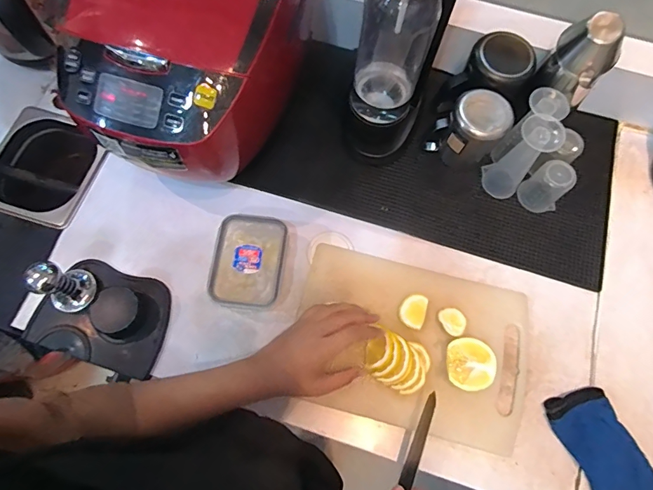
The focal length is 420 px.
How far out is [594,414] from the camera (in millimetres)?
510

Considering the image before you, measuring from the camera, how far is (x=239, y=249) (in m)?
0.539

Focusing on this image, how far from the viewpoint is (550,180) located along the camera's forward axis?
0.573 m

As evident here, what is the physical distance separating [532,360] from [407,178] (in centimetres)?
30.6

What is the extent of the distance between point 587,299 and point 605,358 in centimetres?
8.0

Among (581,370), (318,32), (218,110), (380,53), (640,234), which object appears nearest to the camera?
(218,110)

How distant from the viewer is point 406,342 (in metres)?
0.525

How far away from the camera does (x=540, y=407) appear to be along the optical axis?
1.729ft

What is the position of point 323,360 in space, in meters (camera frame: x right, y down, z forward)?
(-0.003, 0.130, 0.471)

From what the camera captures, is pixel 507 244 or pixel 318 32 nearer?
pixel 507 244

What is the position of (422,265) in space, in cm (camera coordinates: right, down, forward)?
(13.7, 2.9, 59.4)

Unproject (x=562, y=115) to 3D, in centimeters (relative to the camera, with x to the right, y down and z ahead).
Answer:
(30.4, -16.7, 53.6)

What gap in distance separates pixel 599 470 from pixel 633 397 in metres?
0.106

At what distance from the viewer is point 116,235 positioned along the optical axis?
23.75 inches

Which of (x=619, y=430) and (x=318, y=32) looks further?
(x=318, y=32)

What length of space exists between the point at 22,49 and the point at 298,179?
18.34 inches

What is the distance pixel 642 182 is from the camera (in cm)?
63.5

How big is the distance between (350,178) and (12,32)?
54.1 cm

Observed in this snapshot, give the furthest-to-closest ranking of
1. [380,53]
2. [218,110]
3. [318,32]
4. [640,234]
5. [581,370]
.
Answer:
[318,32]
[640,234]
[581,370]
[380,53]
[218,110]

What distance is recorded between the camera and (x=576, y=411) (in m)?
0.510

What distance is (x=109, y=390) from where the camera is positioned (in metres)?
0.430

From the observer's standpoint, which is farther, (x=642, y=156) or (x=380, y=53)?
(x=642, y=156)

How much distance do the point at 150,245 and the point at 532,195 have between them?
1.827 feet
